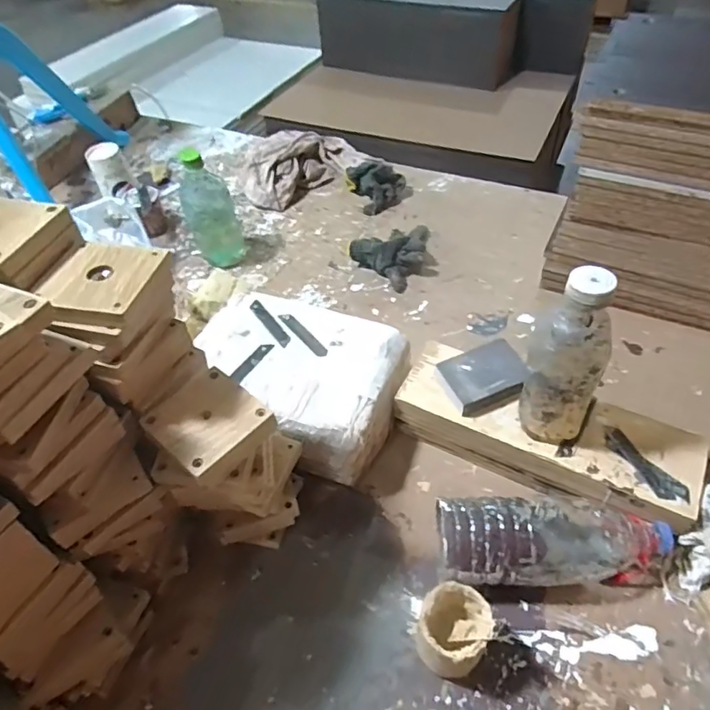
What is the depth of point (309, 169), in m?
1.023
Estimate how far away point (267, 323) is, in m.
0.698
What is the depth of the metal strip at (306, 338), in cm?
68.5
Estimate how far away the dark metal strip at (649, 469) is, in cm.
56.5
